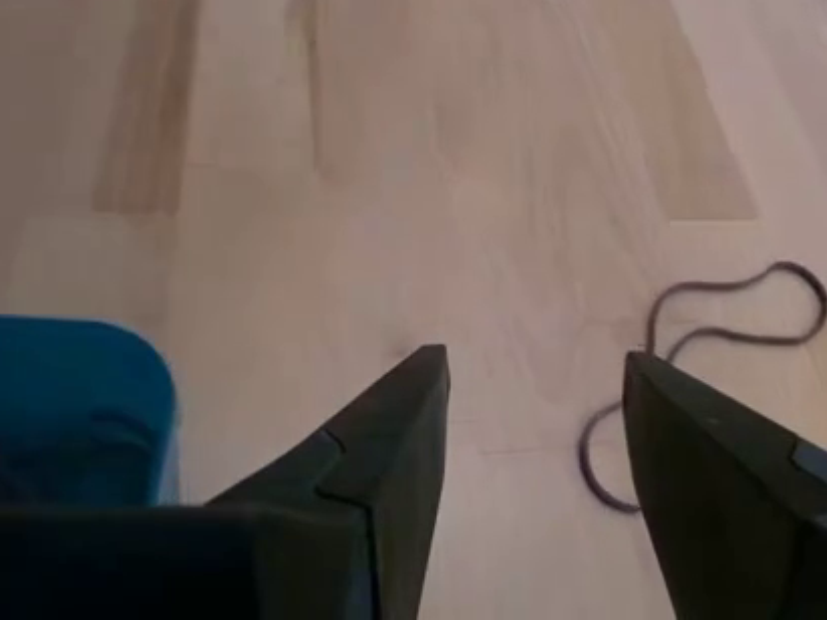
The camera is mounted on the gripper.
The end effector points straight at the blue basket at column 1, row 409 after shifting 12.9cm to the left and 3.4cm down.
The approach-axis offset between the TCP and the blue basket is 4.0cm.
